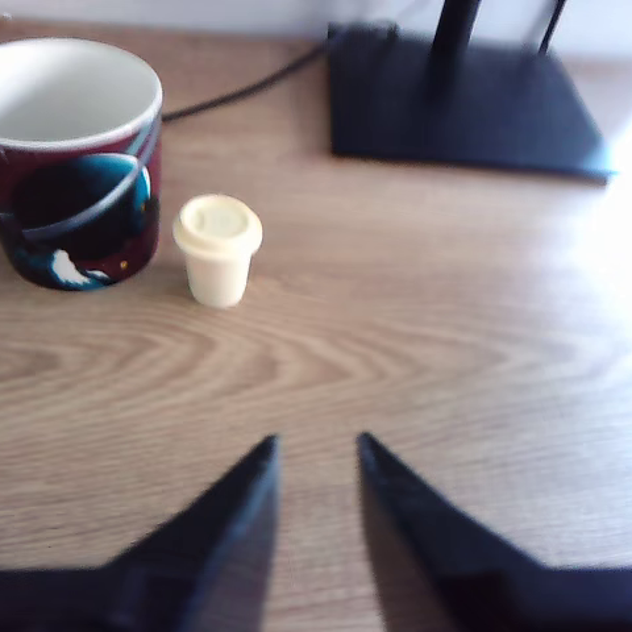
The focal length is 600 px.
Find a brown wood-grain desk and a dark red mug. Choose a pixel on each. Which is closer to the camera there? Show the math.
Brown wood-grain desk: at (420, 342), depth ≈ 27.2 cm
Dark red mug: at (52, 158), depth ≈ 21.2 cm
Comparison: 21.2 < 27.2
Answer: dark red mug
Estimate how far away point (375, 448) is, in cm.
12.1
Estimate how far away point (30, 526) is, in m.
0.200
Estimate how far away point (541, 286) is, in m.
0.306
